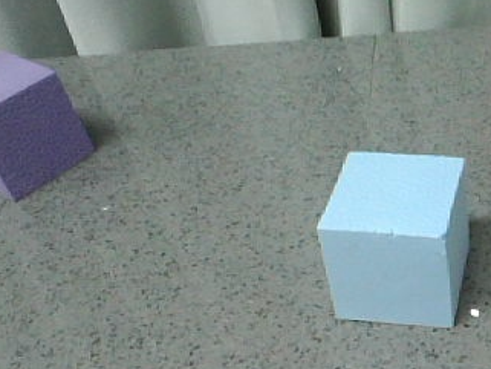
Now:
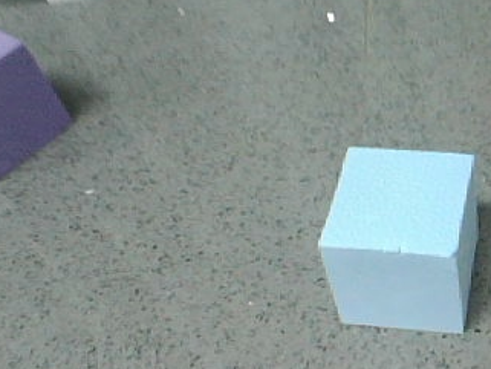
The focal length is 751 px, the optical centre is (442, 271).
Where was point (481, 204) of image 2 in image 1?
[473, 219]
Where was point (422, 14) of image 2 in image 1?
[424, 67]
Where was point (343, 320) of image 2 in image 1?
[338, 316]
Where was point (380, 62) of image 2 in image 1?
[383, 104]
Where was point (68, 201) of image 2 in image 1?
[84, 216]
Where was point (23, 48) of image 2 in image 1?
[55, 77]
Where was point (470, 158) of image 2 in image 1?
[461, 161]
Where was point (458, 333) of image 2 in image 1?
[447, 327]
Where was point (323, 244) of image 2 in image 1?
[321, 227]
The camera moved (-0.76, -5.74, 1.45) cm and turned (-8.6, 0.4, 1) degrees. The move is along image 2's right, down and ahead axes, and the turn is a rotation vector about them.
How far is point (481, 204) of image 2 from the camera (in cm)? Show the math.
Match in image 1: (473, 219)
Lens distortion: small
With the camera's turn undone = (473, 219) rotated by (8.6, -0.4, -1) degrees = (466, 103)
Parallax in y = 103 - 204 = -101 px
Pixels from centre = 103 - 271 = -168 px
Depth = (focal length · move down - pixels from centre · move ahead) / parallax = (751 · (-5.74) - (-168) · 1.45) / (-101) = (-4310.74 - (-243.6)) / (-101) = -4067.14 / (-101) = 40.3 cm
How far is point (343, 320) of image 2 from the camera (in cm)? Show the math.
Match in image 1: (338, 316)
Lens distortion: small
With the camera's turn undone = (338, 316) rotated by (8.6, -0.4, -1) degrees = (332, 205)
Parallax in y = 205 - 320 = -115 px
Pixels from centre = 205 - 271 = -66 px
Depth = (focal length · move down - pixels from centre · move ahead) / parallax = (751 · (-5.74) - (-66) · 1.45) / (-115) = (-4310.74 - (-95.7)) / (-115) = -4215.04 / (-115) = 36.7 cm
